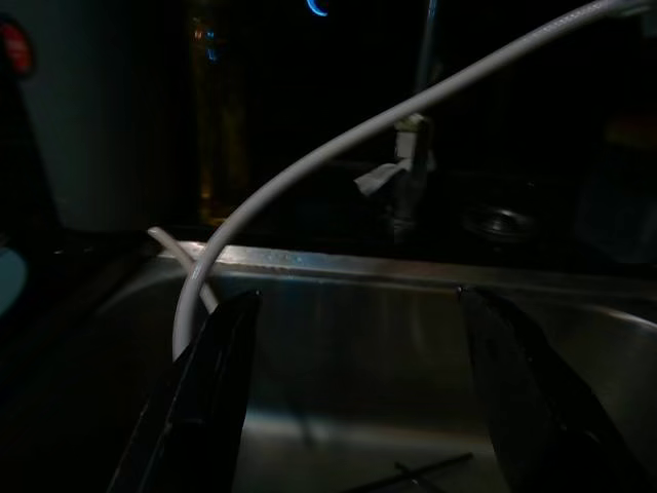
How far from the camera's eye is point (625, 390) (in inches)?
14.67

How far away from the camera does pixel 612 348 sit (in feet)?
1.233

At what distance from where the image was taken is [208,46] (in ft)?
1.150

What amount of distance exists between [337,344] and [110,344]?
0.203m

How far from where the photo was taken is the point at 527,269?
39.7cm

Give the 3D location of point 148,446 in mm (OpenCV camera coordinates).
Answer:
(-27, 30, 60)

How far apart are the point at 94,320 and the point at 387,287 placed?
24.9 cm

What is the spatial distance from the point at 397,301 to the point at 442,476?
19.4 centimetres

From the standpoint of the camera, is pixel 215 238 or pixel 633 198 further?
pixel 633 198

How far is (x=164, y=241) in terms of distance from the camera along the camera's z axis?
1.289 ft

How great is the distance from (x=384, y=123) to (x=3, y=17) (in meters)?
0.294

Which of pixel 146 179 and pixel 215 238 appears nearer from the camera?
pixel 215 238

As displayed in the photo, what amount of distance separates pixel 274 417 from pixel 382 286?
193 millimetres

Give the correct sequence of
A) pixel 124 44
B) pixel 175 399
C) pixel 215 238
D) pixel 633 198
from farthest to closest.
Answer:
pixel 633 198 → pixel 124 44 → pixel 215 238 → pixel 175 399

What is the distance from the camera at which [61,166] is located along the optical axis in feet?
1.187

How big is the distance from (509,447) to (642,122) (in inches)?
16.52

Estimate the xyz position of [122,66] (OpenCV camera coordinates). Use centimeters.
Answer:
(-16.8, -14.2, 33.4)

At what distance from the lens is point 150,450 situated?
0.060 metres

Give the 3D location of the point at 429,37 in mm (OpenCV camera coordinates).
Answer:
(86, -174, 352)

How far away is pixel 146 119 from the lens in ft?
1.198

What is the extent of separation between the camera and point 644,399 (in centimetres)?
36.4

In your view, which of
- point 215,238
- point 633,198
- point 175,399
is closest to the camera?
point 175,399

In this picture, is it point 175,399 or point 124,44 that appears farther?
point 124,44
